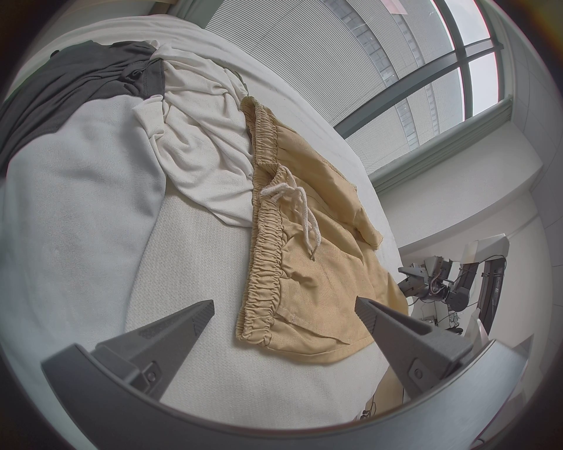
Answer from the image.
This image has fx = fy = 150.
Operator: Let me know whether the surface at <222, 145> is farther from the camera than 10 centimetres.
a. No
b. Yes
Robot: b
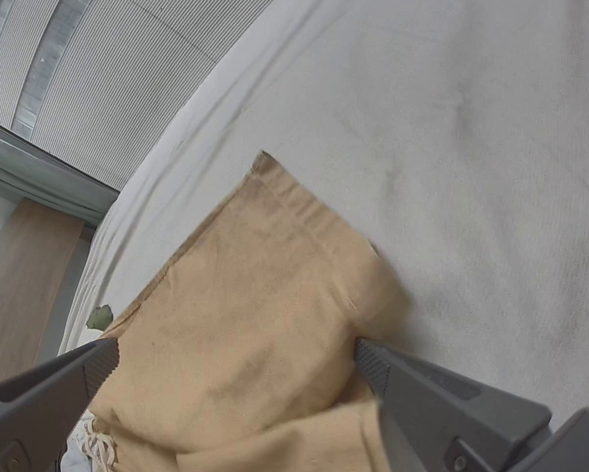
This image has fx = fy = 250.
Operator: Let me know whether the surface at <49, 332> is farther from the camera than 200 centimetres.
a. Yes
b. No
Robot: b
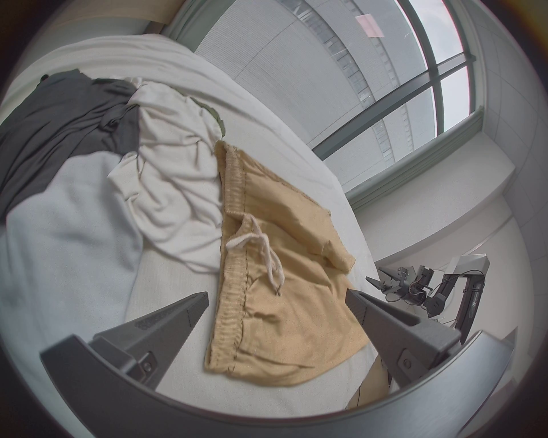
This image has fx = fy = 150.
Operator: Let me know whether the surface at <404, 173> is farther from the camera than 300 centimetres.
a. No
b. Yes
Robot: a
